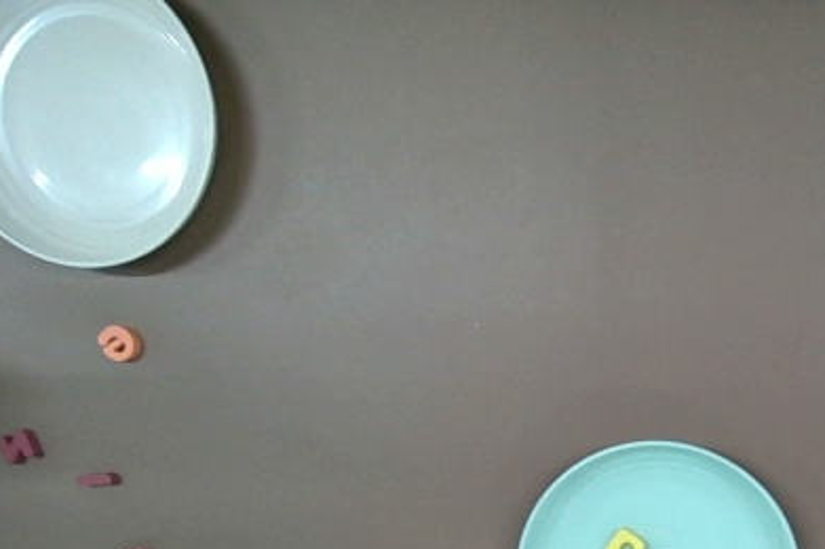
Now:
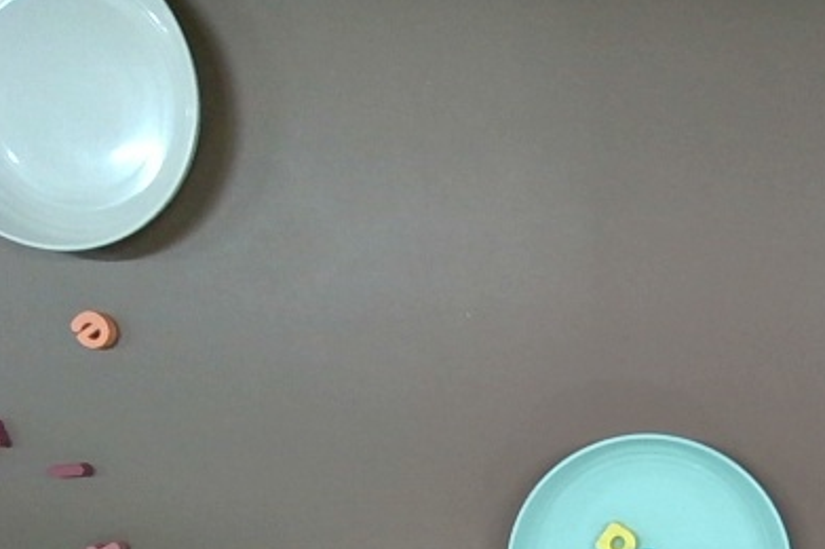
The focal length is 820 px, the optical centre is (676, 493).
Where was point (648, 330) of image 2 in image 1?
[655, 337]
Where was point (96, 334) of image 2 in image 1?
[121, 347]
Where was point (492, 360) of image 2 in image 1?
[501, 368]
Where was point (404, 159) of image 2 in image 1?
[413, 172]
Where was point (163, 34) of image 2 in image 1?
[181, 55]
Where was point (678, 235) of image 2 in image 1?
[683, 242]
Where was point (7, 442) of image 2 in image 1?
[39, 452]
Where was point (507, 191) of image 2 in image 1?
[514, 201]
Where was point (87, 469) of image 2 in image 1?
[114, 478]
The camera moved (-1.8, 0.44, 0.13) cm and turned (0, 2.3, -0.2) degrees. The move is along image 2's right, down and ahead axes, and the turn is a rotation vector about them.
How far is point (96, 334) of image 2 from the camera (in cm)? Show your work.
Match in image 1: (121, 347)
Lens distortion: small
Without the rotation = (121, 347) rotated by (0, -2.3, 0.2) degrees = (72, 341)
Shift in x = 72 - 96 = -24 px
Pixels from centre = 72 - 676 = -604 px
Depth = (focal length * move right - pixels from centre * move ahead) / shift = (820 * (-1.8) - (-604) * 0.13) / (-24) = (-1476 - (-78.52)) / (-24) = -1397.48 / (-24) = 58.2 cm
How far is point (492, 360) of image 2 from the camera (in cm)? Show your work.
Match in image 1: (501, 368)
Lens distortion: small
Without the rotation = (501, 368) rotated by (0, -2.3, 0.2) degrees = (467, 366)
Shift in x = 467 - 492 = -25 px
Pixels from centre = 467 - 676 = -209 px
Depth = (focal length * move right - pixels from centre * move ahead) / shift = (820 * (-1.8) - (-209) * 0.13) / (-25) = (-1476 - (-27.17)) / (-25) = -1448.83 / (-25) = 58.0 cm
